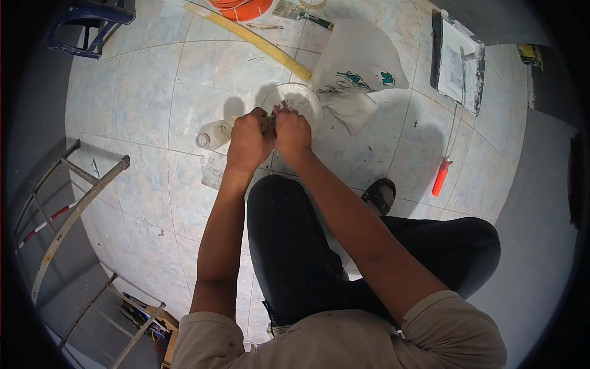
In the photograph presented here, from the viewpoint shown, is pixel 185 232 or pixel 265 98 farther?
pixel 185 232

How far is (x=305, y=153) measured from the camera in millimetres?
382

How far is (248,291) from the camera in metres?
0.85

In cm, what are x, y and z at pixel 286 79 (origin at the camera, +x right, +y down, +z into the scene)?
(-2.5, -29.7, 49.0)

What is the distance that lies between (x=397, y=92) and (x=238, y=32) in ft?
1.72

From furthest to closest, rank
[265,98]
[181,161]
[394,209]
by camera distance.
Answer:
[394,209]
[181,161]
[265,98]

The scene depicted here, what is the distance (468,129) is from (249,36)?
35.39 inches

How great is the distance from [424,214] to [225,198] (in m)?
0.76

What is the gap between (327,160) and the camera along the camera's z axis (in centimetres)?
58.9

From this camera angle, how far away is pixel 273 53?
445 mm

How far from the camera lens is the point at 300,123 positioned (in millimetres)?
388

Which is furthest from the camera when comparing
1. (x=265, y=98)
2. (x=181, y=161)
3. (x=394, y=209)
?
(x=394, y=209)

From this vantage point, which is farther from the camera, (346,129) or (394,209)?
(394,209)

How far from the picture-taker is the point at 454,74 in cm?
41.3

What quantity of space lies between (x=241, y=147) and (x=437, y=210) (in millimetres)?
825

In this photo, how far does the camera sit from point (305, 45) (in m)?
0.45

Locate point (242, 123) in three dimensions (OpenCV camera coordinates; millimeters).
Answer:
(-96, -106, 324)

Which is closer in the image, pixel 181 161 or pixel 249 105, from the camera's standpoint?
pixel 249 105

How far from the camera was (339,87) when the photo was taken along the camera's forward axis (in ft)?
1.43

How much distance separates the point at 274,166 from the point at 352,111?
0.29 m

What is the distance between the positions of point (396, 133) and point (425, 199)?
32.1cm

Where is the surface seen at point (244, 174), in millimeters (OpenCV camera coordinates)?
(-88, -12, 318)

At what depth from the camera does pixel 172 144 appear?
0.56 m
